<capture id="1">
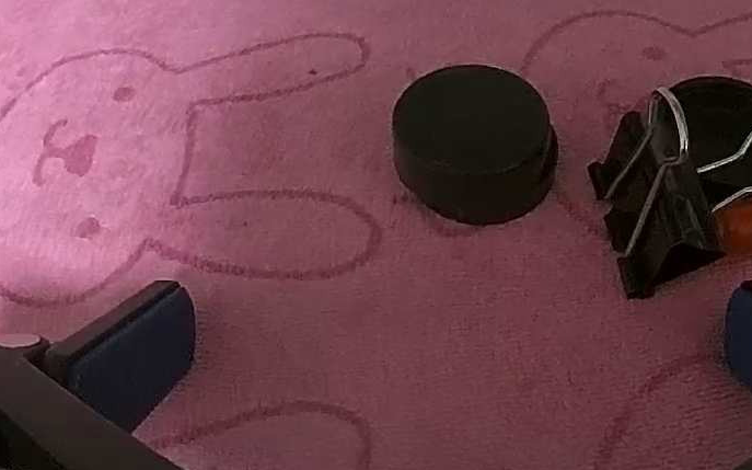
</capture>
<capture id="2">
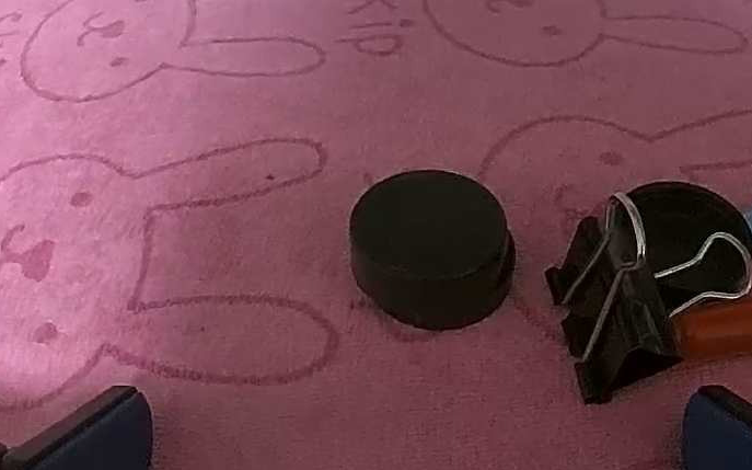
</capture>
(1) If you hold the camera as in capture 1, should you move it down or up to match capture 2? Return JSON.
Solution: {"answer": "up"}
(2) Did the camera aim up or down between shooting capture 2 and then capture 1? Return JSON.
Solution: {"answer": "down"}
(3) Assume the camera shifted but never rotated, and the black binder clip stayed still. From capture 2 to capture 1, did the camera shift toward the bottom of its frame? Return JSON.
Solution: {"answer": "yes"}
